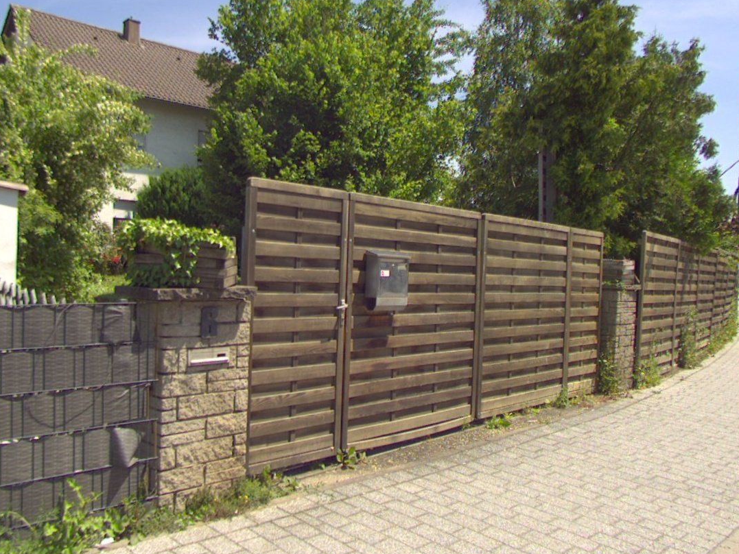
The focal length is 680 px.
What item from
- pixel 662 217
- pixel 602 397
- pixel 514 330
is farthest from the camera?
pixel 662 217

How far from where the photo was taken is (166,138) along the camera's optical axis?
77.7ft

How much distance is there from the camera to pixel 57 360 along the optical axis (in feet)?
10.1

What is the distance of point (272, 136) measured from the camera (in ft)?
45.6

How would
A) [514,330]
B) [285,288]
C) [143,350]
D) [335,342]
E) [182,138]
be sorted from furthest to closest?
1. [182,138]
2. [514,330]
3. [335,342]
4. [285,288]
5. [143,350]

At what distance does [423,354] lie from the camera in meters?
5.58

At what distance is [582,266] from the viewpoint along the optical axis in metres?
7.84

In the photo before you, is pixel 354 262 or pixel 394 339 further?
pixel 394 339

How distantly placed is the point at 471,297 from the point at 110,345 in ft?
11.6

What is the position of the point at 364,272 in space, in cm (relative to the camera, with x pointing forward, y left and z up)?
(499, 4, 3)

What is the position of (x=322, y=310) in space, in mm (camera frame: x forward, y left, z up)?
(4689, 325, -223)

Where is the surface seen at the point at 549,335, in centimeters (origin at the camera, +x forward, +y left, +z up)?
(736, -184, -58)

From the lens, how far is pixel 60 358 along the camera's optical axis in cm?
310

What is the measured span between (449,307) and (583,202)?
4061 millimetres

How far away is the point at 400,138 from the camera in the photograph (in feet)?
43.8

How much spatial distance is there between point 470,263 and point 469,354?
0.76 meters

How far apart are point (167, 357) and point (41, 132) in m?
6.30

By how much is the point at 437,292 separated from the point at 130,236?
9.17ft

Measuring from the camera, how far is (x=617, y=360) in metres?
8.38

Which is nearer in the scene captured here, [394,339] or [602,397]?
[394,339]

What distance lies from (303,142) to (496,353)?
351 inches

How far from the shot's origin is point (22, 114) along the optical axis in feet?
27.7

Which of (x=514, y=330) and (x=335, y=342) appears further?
(x=514, y=330)
